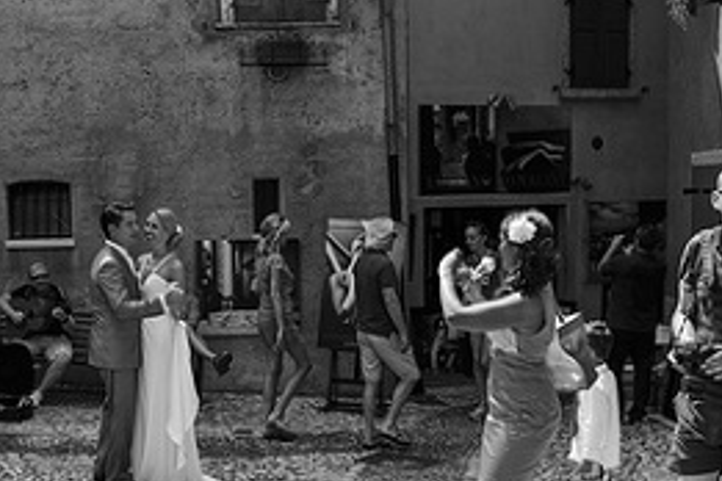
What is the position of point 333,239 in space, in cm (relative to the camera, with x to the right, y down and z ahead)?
(-26, -1, 1436)

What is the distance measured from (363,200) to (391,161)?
0.45 meters

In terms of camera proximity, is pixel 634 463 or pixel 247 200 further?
pixel 247 200

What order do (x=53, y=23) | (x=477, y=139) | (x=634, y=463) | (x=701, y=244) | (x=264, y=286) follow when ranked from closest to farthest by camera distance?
(x=701, y=244)
(x=634, y=463)
(x=264, y=286)
(x=53, y=23)
(x=477, y=139)

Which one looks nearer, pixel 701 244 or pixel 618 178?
pixel 701 244

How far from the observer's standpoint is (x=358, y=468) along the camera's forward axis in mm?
9911

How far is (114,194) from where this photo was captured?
14.6 meters

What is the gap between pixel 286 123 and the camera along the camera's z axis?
1477cm

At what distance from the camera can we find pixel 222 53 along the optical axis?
14.7 metres

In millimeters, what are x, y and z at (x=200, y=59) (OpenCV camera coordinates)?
(-1532, -1732, 14707)

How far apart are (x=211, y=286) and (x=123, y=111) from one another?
1870mm

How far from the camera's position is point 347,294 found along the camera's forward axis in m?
12.2

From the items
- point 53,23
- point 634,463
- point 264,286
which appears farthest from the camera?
point 53,23

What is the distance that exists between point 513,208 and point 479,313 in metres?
12.5

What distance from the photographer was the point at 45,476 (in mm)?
9111

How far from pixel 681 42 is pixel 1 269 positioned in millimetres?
6708

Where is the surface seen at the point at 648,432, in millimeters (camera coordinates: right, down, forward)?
(2017, 1361, 11119)

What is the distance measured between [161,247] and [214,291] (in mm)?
5738

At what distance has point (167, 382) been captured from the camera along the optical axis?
28.0 ft

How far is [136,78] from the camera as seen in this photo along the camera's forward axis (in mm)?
14632

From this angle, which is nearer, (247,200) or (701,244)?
(701,244)

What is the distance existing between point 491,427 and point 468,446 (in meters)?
5.45

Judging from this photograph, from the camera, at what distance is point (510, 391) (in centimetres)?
559
